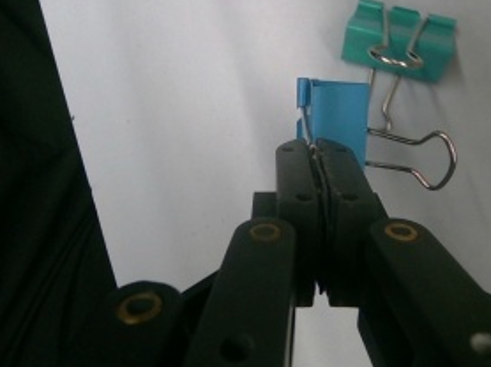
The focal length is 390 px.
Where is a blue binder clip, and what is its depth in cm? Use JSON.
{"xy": [336, 115], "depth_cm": 12.9}
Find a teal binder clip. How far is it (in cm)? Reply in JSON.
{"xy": [398, 37], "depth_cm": 14.6}
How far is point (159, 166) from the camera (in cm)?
18.1
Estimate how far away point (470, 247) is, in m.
0.16
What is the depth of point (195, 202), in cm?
17.7
